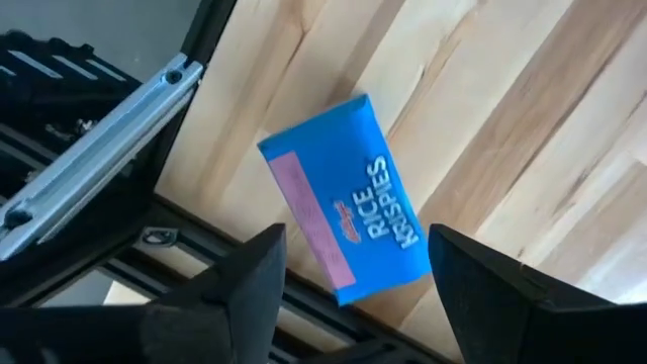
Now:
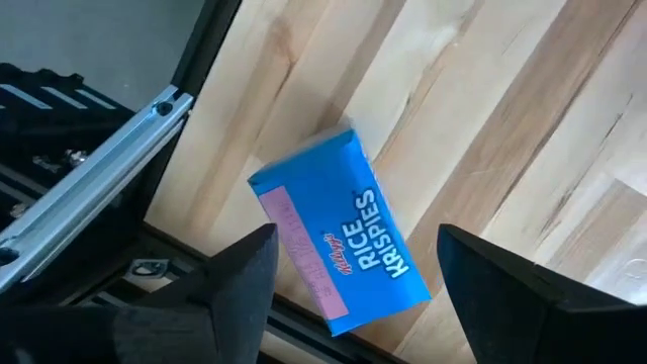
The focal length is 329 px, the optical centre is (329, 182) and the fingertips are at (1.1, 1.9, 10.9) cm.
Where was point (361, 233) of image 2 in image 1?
[371, 201]
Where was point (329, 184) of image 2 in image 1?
[340, 150]
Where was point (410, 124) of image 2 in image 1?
[425, 97]
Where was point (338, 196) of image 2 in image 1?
[349, 163]
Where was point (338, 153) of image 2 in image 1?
[350, 118]
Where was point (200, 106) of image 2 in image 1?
[210, 75]
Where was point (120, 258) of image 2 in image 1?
[131, 226]
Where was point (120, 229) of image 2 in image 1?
[130, 198]
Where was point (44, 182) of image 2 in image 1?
[56, 150]
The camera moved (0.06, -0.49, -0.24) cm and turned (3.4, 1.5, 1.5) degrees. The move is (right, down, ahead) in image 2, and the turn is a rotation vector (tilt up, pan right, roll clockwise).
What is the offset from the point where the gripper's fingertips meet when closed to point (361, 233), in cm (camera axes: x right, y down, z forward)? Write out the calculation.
Same point in image 1: (371, 201)
Lens distortion: small
With the camera's turn undone = (371, 201) rotated by (-3.4, -1.5, -1.5) degrees = (363, 220)
Disparity in y = 220 - 233 = -13 px
Pixels from centre = 220 - 182 = 38 px
Depth = (focal length * move down - pixels from centre * move ahead) / disparity = (329 * (-0.49) - 38 * (-0.24)) / (-13) = (-161.21 - (-9.12)) / (-13) = -152.09 / (-13) = 11.7 cm
Right of the camera = (x - centre x) * depth / focal length = (361 - 329) * 11.7 / 329 = 1.1 cm
Down from the camera = (y - centre y) * depth / focal length = (233 - 182) * 11.7 / 329 = 1.8 cm
From the fingertips = (right, down, depth) - fingertips = (1.1, 1.8, 11.7) - (1.1, 1.9, 10.9) = (0.0, -0.1, 0.8) cm
Would closing now pinch that exact spot? maybe
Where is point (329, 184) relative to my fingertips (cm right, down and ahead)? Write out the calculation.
Same point in image 1: (340, 150)
Lens distortion: small
With the camera's turn undone = (340, 150) rotated by (-3.4, -1.5, -1.5) degrees = (331, 169)
Disparity in y = 169 - 184 = -15 px
Pixels from centre = 169 - 182 = -13 px
Depth = (focal length * move down - pixels from centre * move ahead) / disparity = (329 * (-0.49) - (-13) * (-0.24)) / (-15) = (-161.21 - 3.12) / (-15) = -164.33 / (-15) = 11.0 cm
Right of the camera = (x - centre x) * depth / focal length = (329 - 329) * 11.0 / 329 = 0.0 cm
Down from the camera = (y - centre y) * depth / focal length = (184 - 182) * 11.0 / 329 = 0.1 cm
From the fingertips = (right, down, depth) - fingertips = (0.0, 0.1, 11.0) - (1.1, 1.9, 10.9) = (-1.1, -1.8, 0.1) cm
Would closing now pinch that exact spot? maybe
